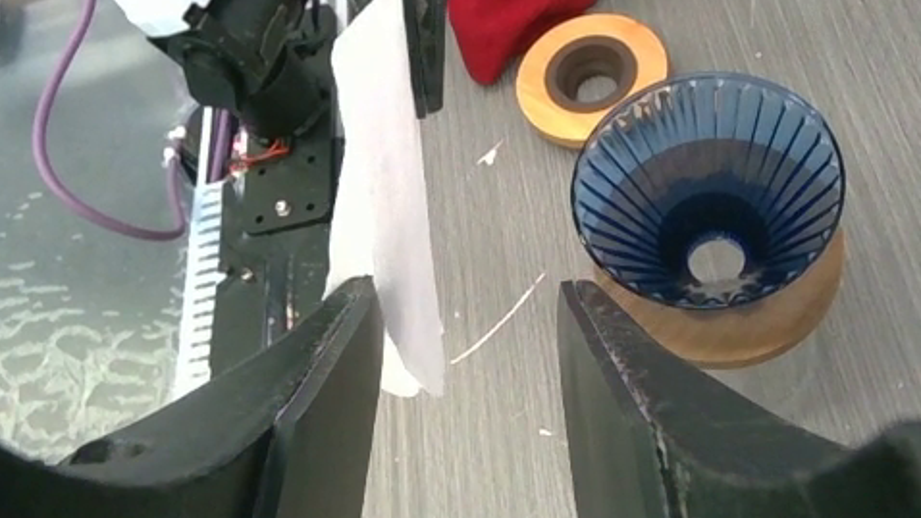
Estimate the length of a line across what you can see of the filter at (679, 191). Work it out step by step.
Actual span: about 9.5 cm
Edges: (573, 191), (844, 191)
Span in pixels = 844 - 573 = 271 px
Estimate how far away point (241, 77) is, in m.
0.537
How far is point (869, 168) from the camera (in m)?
0.486
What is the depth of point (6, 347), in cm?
62.0
